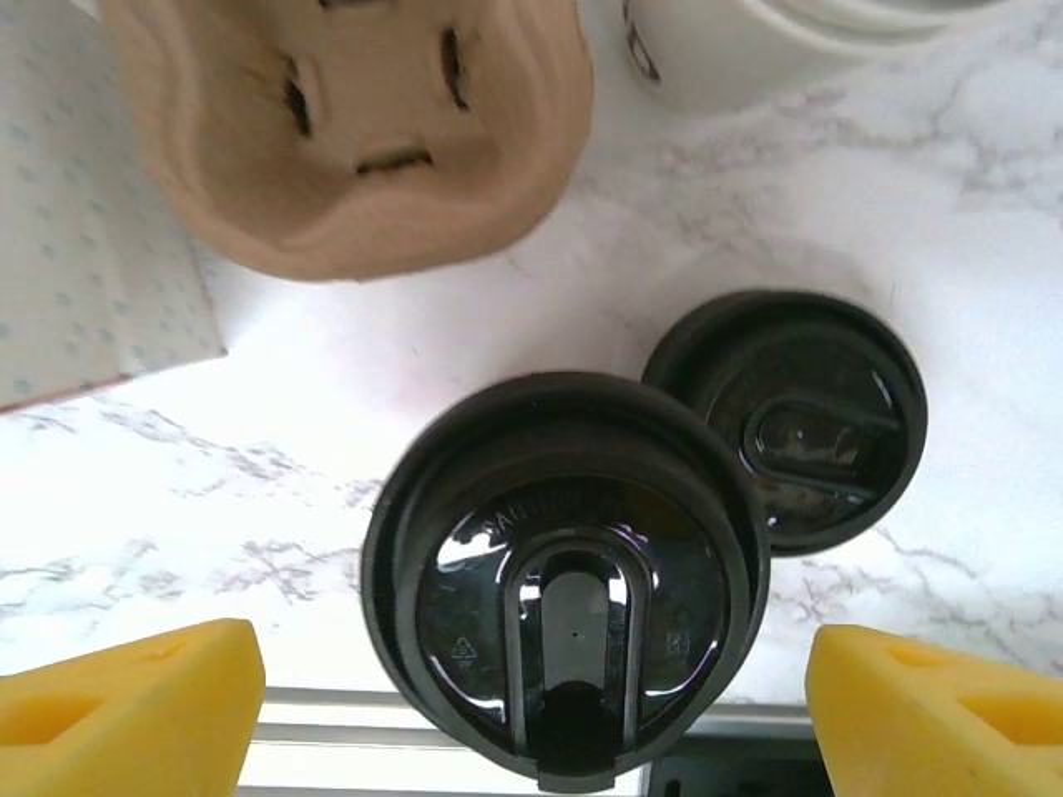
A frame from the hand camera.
how wide would u say the black lid seen at (567, 552) is
Use cm. Answer: 8.3 centimetres
Could you estimate how far the brown pulp cup carrier seen at (329, 140) is from the camera in cm? Answer: 18.8 centimetres
Range to the black lid seen at (567, 552) in cm? Answer: 12.5 centimetres
